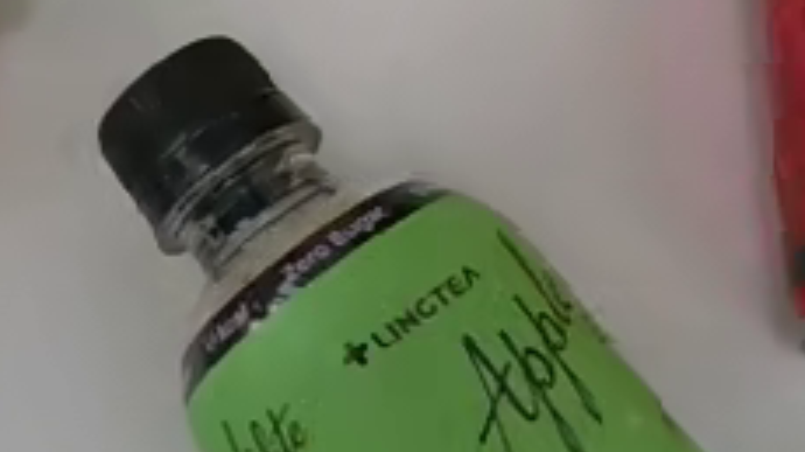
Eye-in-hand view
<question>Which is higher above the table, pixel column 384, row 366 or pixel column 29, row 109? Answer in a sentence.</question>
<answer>It's pixel column 384, row 366.</answer>
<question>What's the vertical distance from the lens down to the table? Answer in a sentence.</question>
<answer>It's 24.9 centimetres up.</answer>
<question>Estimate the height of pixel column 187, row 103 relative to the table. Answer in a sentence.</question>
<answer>It's 4.6 centimetres up.</answer>
